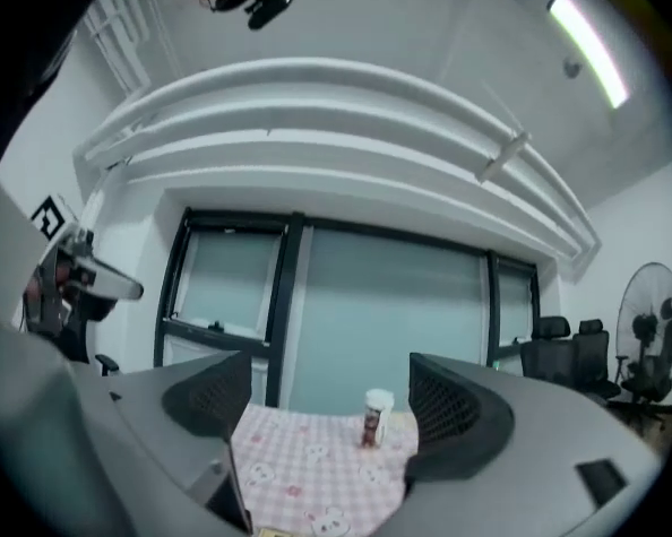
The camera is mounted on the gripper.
- How far is the white-lidded jar at (375, 417) located from the point at (295, 232)?
- 1.010 m
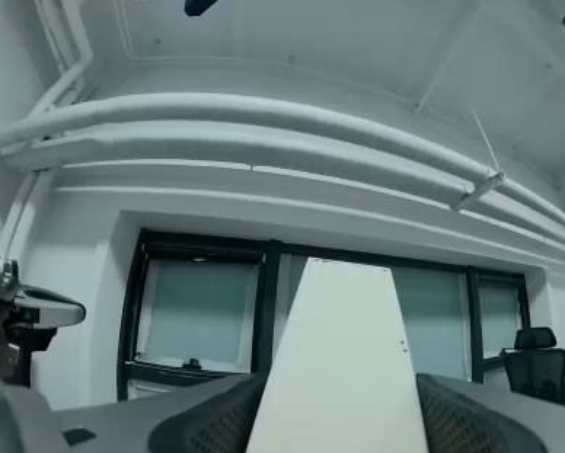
- How far is the point at (338, 102) located from the point at (235, 191)?
- 1.059 m
